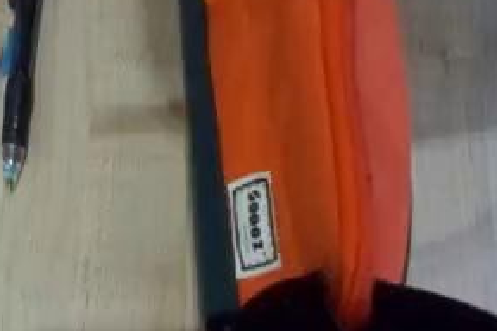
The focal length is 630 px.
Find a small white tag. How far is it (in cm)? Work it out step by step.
Position in the image: (249, 190)
Edges: (247, 176), (259, 275)
Span in pixels = sqrt((259 - 247)**2 + (275 - 176)**2) = 100 px
Physical span ~ 3.7 cm
Distance = focal length * physical span / span in pixels = 630 * 3.7 / 100 = 23.3 cm
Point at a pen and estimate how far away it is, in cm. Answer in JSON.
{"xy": [18, 118], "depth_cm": 27.9}
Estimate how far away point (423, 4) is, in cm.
30.8
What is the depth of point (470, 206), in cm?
28.2
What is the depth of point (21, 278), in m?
0.27
